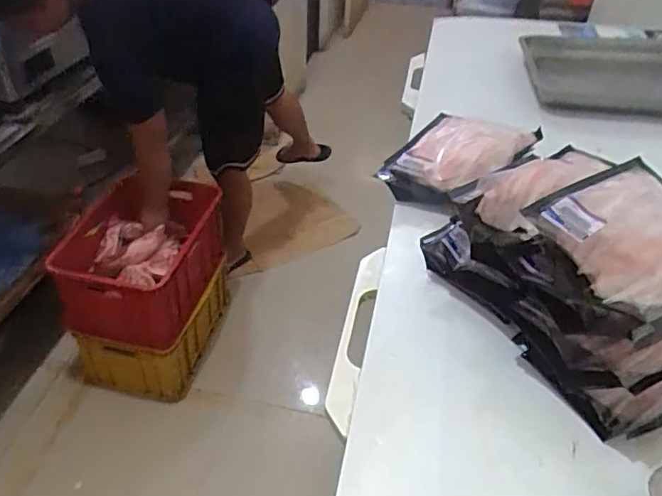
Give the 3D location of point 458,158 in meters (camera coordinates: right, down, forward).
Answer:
(0.196, -0.139, 0.885)

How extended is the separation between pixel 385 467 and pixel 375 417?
0.06 m

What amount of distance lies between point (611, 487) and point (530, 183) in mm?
339

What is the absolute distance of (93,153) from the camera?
6.894ft

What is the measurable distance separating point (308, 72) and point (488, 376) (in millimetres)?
2422

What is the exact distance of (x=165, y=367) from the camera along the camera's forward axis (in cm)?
169.8

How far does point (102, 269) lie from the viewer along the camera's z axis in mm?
1624

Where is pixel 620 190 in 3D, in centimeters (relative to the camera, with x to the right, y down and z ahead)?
(31.9, -6.4, 64.7)

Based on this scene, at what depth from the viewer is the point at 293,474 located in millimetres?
1744

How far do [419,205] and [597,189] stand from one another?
294mm

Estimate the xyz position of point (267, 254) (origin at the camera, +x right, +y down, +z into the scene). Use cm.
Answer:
(-28.0, 2.9, 247.7)

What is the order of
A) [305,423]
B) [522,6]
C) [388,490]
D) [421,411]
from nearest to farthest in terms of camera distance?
1. [388,490]
2. [421,411]
3. [305,423]
4. [522,6]

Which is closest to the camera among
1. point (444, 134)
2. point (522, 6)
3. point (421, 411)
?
point (421, 411)

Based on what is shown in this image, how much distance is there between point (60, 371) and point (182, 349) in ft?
1.47

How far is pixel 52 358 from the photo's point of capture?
1.78 meters

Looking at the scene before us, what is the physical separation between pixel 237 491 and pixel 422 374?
1337mm

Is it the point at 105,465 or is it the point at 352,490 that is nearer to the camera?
the point at 352,490

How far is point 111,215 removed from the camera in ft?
5.85

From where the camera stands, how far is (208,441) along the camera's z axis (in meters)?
1.79

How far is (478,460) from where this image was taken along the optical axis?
575 millimetres

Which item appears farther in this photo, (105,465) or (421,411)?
(105,465)

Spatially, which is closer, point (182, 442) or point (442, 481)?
point (442, 481)

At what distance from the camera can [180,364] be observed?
5.583 feet
